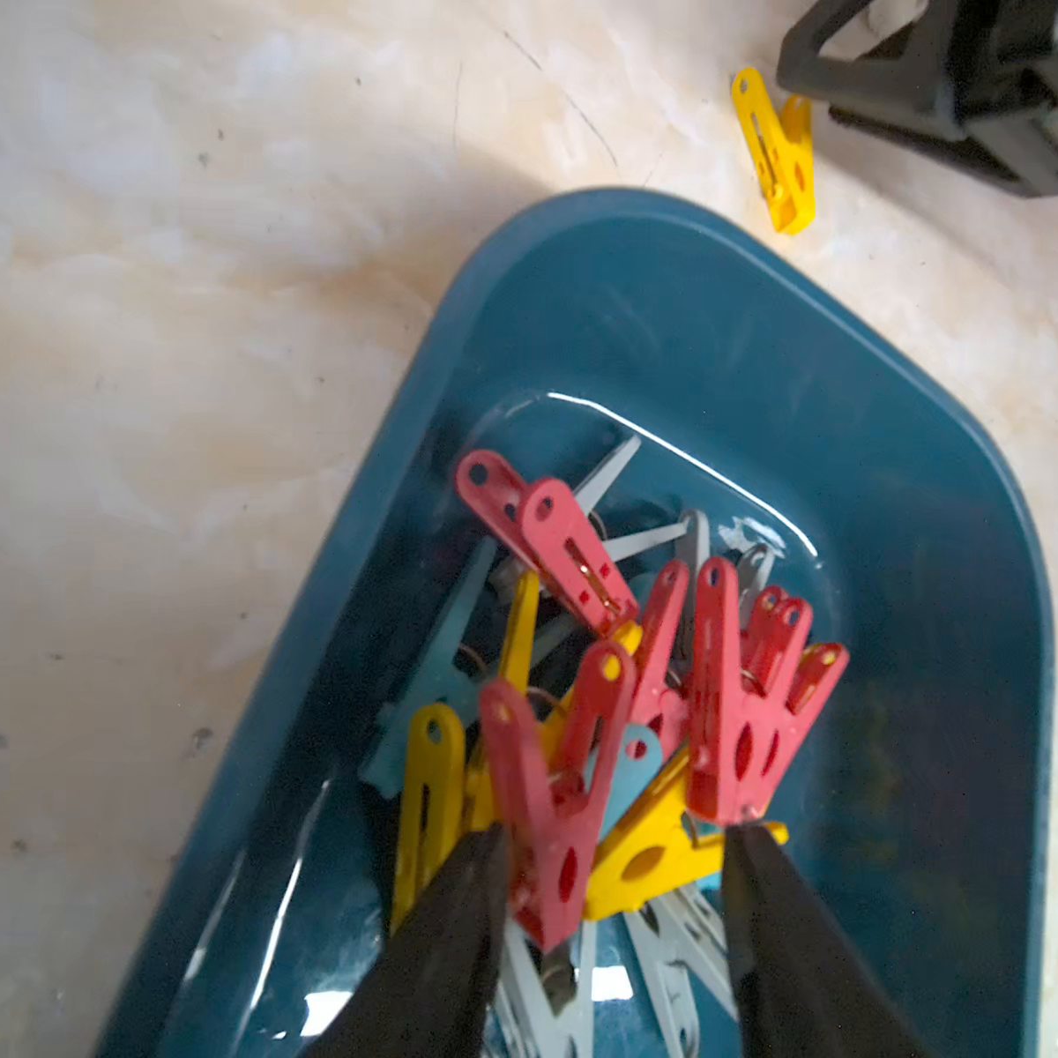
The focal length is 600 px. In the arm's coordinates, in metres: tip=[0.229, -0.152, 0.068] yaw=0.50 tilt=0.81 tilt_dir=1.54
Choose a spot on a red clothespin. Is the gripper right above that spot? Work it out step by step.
Red clothespin: pixel (551, 826)
Where the gripper would land: (562, 828)
Offset right in the image ≈ -0.002 m
Offset up in the image ≈ 0.001 m
Image right, in the arm's axes = (cos(yaw), sin(yaw)) = (cos(0.50), sin(0.50)) = (0.878, 0.479)
Image up, in the arm's axes = (-sin(yaw), cos(yaw)) = (-0.479, 0.878)
Move = offset right · image right + offset up · image up = -0.002 · (0.878, 0.479) + 0.001 · (-0.479, 0.878) = (-0.002, 0.000) m
New position = tip + move = (0.229, -0.152) + (-0.002, 0.000) = (0.227, -0.152) m
Distance to move = √((-0.002)² + 0.000²) = 0.002 m
Lined up (within 0.02 m)? 0.002 < 0.02, so yes
